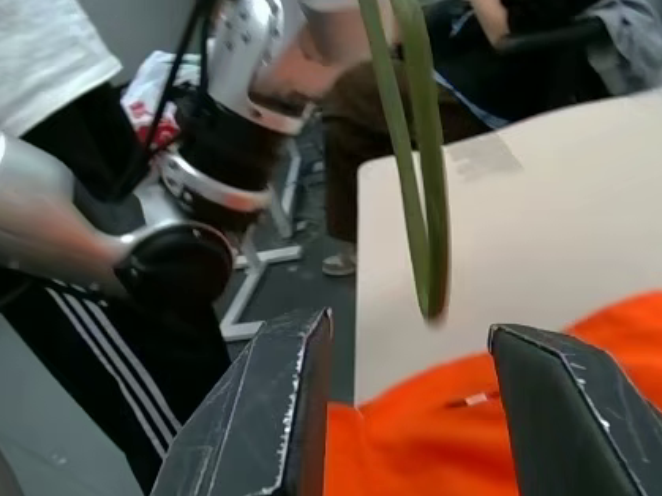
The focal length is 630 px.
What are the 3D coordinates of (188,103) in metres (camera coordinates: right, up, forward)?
(-0.078, 0.079, 0.353)

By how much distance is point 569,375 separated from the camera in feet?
0.236

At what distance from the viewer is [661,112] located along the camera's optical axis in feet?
1.969

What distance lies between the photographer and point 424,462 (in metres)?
0.317

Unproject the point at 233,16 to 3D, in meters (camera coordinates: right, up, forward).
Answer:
(-0.049, 0.117, 0.327)

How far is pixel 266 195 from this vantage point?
37.7 cm

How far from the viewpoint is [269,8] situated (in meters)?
0.313

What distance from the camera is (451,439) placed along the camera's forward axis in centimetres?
31.5

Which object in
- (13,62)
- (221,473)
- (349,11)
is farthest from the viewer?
(13,62)

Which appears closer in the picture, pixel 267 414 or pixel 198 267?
pixel 267 414

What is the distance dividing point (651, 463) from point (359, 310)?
407 mm

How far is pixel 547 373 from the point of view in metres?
0.077

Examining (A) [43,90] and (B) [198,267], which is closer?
(B) [198,267]

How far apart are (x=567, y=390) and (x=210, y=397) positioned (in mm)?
41

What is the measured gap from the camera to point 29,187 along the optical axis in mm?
329

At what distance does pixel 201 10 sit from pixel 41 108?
1.783 feet

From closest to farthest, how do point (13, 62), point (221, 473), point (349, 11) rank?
point (221, 473)
point (349, 11)
point (13, 62)

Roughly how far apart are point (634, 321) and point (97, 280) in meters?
0.311

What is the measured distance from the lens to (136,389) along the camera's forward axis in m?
0.832

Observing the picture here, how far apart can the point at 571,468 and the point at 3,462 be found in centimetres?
29.6

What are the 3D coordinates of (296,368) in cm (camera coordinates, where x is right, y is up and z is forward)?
(-0.4, -1.4, 7.2)

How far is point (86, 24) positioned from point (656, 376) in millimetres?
810

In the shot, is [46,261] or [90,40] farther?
[90,40]
